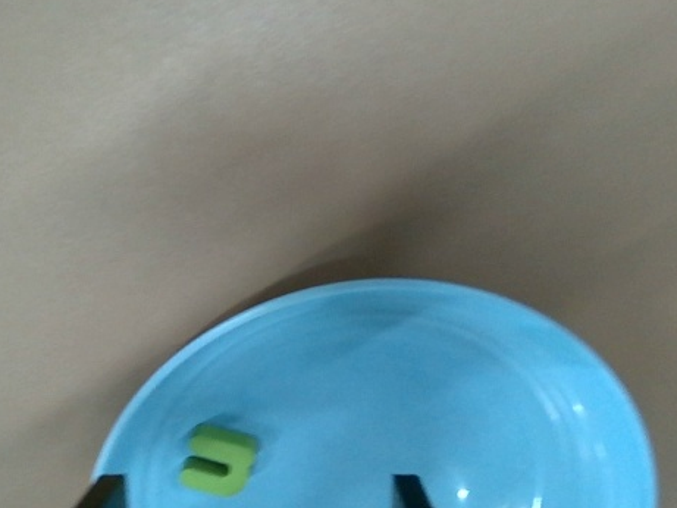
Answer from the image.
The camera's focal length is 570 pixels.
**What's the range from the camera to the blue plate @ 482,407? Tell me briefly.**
0.203 meters.

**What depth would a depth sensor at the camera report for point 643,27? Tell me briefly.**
About 0.186 meters.

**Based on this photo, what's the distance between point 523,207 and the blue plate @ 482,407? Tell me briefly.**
They're about 0.071 meters apart.

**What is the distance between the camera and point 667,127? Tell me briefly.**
Somewhere near 0.194 meters.

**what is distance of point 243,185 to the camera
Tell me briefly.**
Approximately 0.183 meters.

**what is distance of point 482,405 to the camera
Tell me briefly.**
It's about 0.203 meters away.

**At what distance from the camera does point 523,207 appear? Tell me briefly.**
That's 0.195 meters.

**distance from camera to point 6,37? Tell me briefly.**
Point 6,37 sits about 0.164 meters away.

